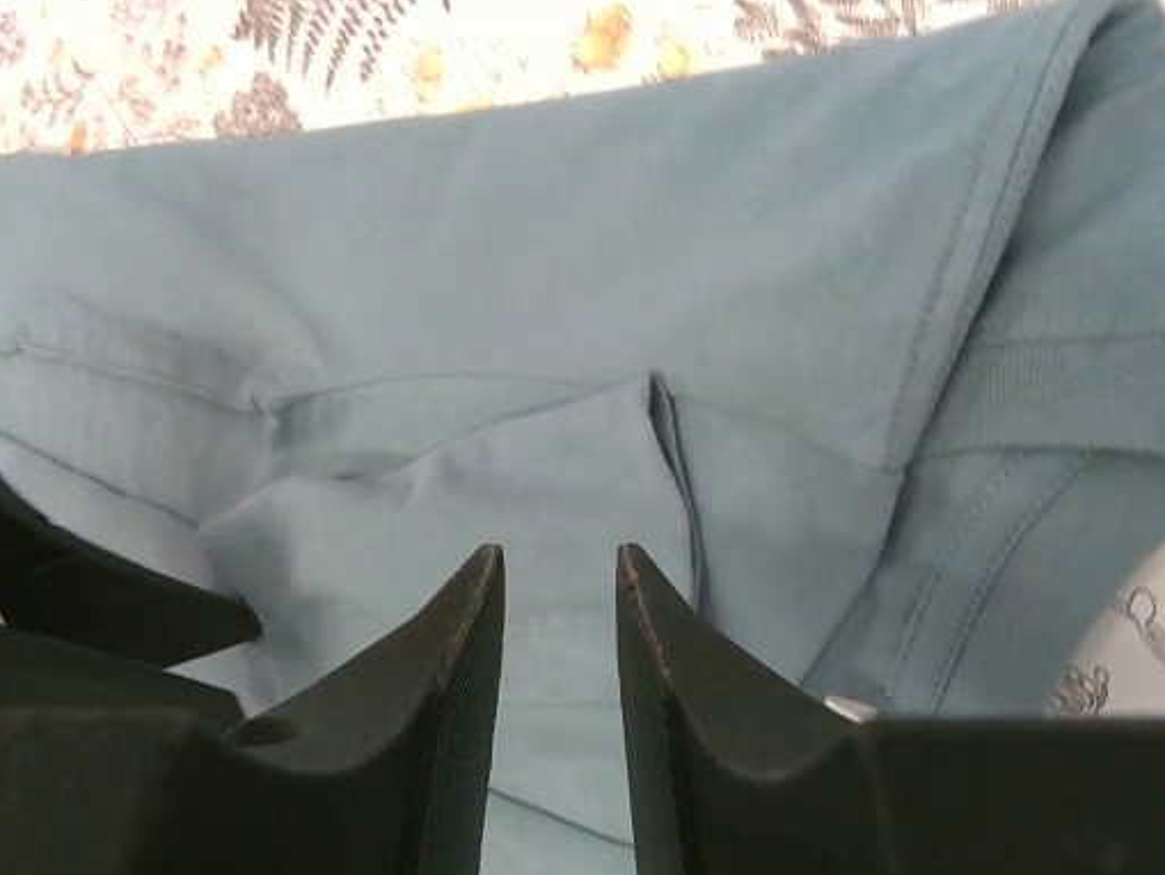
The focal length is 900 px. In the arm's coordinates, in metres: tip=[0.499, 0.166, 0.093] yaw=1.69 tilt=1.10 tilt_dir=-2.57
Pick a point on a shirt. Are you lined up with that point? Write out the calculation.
Shirt: pixel (589, 305)
Where the gripper would land if it went straight down: (780, 548)
Gap right in the image ~ -0.055 m
Gap up in the image ~ 0.064 m
Image right, in the arm's axes = (cos(yaw), sin(yaw)) = (cos(1.69), sin(1.69)) = (-0.119, 0.993)
Image up, in the arm's axes = (-sin(yaw), cos(yaw)) = (-0.993, -0.119)
Move = gap right * image right + gap up * image up = -0.055 * (-0.119, 0.993) + 0.064 * (-0.993, -0.119) = (-0.057, -0.062) m
Target = tip + move = (0.499, 0.166) + (-0.057, -0.062) = (0.442, 0.104) m
Distance to move = sqrt((-0.057)**2 + (-0.062)**2) = 0.084 m
Lined up (within 0.02 m)? 0.084 >= 0.02, so no
